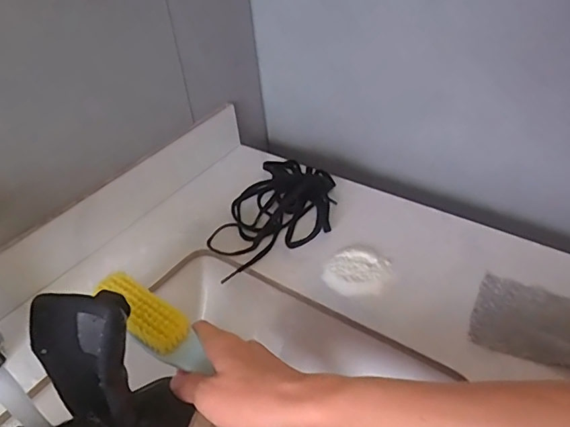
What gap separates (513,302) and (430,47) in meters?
0.28

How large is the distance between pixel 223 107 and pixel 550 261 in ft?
1.36

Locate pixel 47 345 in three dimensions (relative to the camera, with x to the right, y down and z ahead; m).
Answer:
(-0.162, 0.090, 0.328)

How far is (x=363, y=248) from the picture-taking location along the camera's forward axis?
48.7 centimetres

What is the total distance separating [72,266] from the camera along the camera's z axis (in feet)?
1.67

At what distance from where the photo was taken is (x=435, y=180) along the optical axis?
65.8cm

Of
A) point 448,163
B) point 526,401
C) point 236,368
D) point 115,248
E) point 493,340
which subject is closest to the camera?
point 526,401

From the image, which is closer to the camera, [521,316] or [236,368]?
[236,368]

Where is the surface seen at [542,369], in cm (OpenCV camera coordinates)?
(20.0, 12.2, 37.4)

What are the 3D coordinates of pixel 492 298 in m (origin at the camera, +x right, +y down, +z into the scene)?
(0.186, 0.076, 0.430)

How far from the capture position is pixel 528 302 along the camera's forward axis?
1.377 feet

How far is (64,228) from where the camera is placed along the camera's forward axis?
500mm

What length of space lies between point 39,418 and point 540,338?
379 millimetres

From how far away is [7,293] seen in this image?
45.3 cm

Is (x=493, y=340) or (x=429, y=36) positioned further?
(x=429, y=36)

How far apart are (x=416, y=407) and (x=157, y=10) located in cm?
44.3

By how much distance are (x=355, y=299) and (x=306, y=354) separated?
0.269ft

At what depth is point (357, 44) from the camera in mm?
583

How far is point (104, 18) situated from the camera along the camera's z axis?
0.48 meters

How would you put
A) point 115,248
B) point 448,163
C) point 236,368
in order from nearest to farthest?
point 236,368 → point 115,248 → point 448,163

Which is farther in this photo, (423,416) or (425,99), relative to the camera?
(425,99)

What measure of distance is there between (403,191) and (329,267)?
0.19 meters

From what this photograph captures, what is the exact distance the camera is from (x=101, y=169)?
53.1 centimetres
